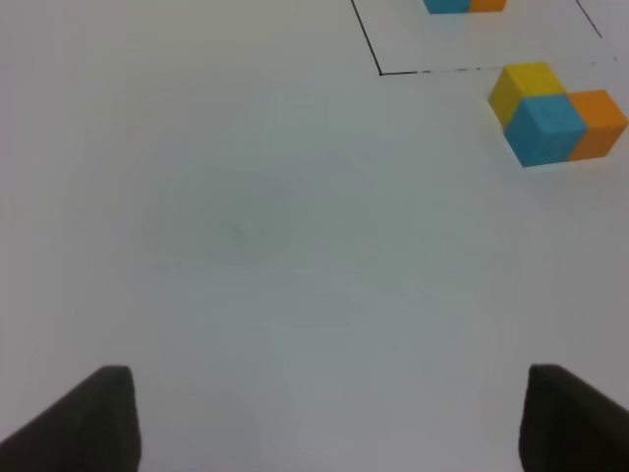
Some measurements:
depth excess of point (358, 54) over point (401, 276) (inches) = 5.3
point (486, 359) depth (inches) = 14.9
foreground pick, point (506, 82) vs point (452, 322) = point (452, 322)
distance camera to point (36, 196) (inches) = 16.2
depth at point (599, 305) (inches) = 16.2
